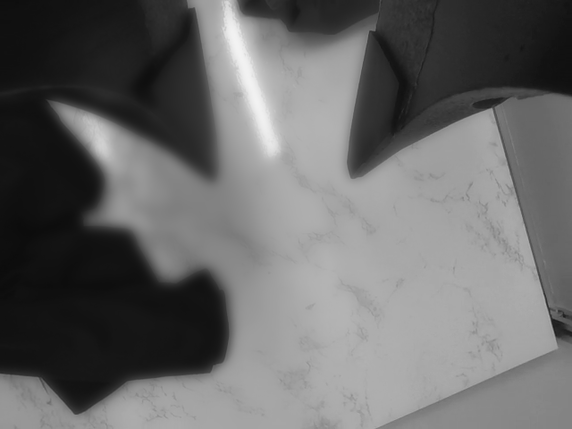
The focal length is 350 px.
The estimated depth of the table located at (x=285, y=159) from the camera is 392 millimeters.
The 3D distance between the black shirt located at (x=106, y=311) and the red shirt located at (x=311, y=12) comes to 362 millimeters.
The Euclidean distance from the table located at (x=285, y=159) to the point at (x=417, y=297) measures 228 millimeters.
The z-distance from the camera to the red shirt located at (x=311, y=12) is 348 millimeters.
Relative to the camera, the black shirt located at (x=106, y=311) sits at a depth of 348 millimeters.
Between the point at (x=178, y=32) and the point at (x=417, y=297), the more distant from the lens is the point at (x=417, y=297).
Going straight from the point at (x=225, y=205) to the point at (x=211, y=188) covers 24 millimeters.
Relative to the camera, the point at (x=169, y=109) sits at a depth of 87 millimeters.
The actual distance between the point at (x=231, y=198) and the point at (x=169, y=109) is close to 299 millimeters.
